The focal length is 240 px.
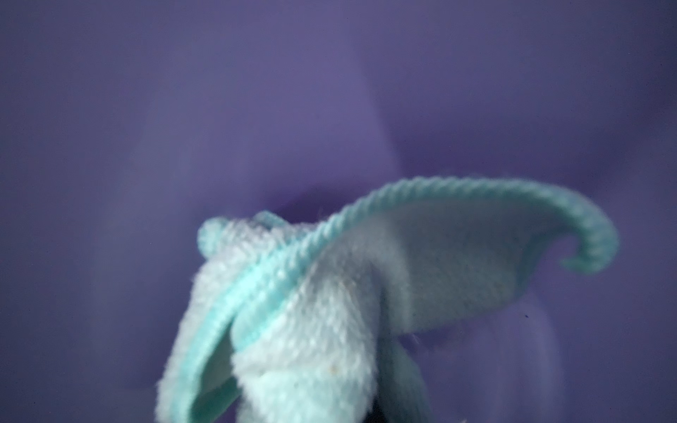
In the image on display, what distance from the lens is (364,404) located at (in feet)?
0.193

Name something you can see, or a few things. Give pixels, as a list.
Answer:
- mint cloth (329,311)
